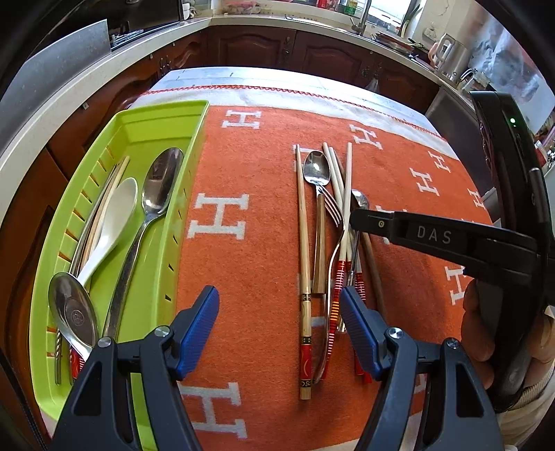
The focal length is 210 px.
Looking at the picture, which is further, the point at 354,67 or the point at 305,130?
the point at 354,67

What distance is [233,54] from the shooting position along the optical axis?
2.131 feet

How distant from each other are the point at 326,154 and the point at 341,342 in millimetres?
193

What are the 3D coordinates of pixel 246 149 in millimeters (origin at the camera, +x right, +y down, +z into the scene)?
(-32, -93, 216)

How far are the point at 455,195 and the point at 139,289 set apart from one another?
429 millimetres

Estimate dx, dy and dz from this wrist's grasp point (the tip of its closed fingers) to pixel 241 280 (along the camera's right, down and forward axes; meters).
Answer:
(-0.025, -0.002, 0.021)

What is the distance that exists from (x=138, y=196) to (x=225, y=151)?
101 mm

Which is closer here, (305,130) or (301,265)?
(301,265)

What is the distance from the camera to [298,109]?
0.276m

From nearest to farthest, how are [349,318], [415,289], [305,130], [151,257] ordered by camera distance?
[349,318] → [151,257] → [415,289] → [305,130]

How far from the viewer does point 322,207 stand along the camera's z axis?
0.180m

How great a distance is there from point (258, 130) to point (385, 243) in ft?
0.628

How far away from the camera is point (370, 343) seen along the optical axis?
7.0 cm

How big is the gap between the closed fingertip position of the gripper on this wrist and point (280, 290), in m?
0.022

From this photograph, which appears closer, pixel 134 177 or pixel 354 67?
pixel 134 177

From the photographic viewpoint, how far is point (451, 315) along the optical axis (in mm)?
158

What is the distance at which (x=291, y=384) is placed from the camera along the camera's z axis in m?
0.120

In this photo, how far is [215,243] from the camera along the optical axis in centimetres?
16.2

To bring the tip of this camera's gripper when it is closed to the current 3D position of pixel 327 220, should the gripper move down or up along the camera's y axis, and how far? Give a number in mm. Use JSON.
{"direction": "up", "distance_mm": 49}

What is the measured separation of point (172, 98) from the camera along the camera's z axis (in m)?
0.259

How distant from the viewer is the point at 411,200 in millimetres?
223

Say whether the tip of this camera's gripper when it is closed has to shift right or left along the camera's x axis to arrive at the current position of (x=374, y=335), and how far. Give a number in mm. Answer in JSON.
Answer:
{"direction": "right", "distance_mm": 39}

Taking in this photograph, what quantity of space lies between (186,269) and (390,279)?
0.171 metres

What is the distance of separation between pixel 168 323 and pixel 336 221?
0.153 meters

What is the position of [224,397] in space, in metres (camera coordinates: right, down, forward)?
(-0.035, 0.107, 0.110)

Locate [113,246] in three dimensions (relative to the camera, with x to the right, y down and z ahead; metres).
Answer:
(-0.130, 0.009, 0.134)

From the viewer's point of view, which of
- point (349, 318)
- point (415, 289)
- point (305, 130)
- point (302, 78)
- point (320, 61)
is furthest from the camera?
point (320, 61)
